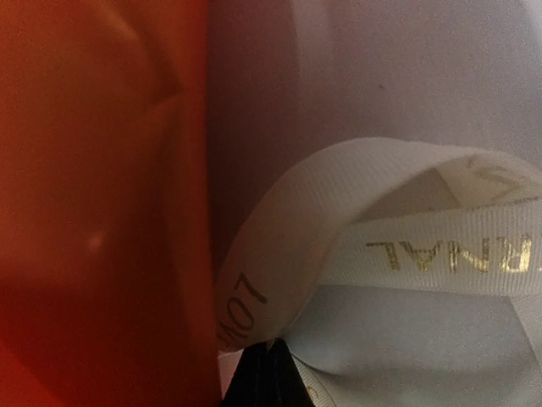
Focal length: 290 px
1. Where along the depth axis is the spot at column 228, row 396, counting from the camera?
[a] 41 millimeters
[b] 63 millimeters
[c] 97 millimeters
[b] 63 millimeters
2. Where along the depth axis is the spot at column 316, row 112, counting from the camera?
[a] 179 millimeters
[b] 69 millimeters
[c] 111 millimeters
[b] 69 millimeters
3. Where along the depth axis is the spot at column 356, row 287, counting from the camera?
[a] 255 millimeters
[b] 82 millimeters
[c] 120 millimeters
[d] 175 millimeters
[b] 82 millimeters
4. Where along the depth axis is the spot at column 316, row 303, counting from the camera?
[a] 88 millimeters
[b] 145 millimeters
[a] 88 millimeters
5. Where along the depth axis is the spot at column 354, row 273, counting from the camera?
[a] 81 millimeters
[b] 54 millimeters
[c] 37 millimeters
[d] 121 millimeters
[a] 81 millimeters
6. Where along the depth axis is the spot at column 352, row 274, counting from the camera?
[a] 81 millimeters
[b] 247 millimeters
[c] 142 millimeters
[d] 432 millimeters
[a] 81 millimeters
